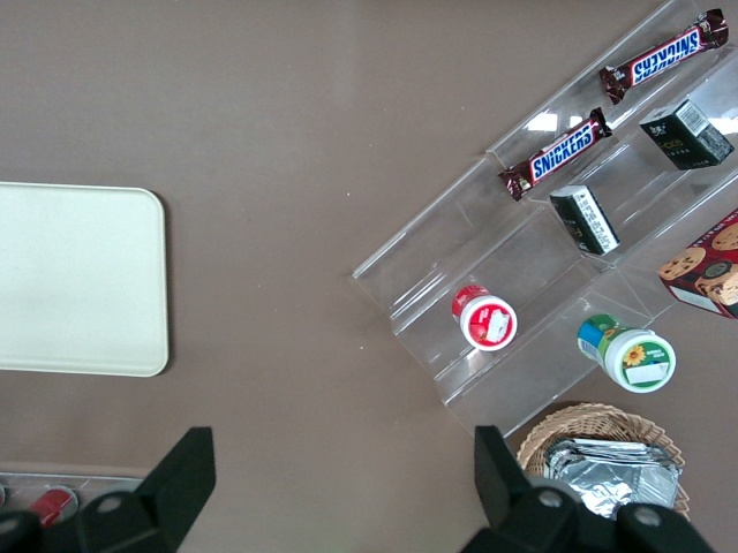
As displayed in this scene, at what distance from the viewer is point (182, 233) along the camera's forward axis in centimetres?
60.0

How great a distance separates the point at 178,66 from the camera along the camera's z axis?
569 millimetres

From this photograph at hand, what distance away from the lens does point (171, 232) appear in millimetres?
601

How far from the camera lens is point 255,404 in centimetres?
63.6

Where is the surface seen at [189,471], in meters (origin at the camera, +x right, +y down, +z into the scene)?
(-0.049, 0.053, 0.122)

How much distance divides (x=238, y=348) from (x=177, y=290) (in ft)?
0.366

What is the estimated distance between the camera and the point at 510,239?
584mm

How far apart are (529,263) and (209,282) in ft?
1.385

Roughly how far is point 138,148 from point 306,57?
24.2 centimetres

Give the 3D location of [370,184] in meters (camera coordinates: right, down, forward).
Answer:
(-0.007, -0.112, 0.582)

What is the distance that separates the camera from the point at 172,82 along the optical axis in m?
0.572

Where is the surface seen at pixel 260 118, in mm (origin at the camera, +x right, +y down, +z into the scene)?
(-145, -194, 573)

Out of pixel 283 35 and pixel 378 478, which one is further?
pixel 378 478

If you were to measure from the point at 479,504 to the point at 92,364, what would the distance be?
0.588 meters

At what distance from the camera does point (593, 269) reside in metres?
0.584

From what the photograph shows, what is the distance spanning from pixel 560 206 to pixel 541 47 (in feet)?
0.739

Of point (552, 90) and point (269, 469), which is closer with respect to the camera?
point (552, 90)

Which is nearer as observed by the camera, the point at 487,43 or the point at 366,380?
the point at 487,43

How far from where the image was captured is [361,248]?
595mm

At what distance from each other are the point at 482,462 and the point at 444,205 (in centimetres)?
47.6

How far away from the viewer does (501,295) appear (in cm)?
59.5
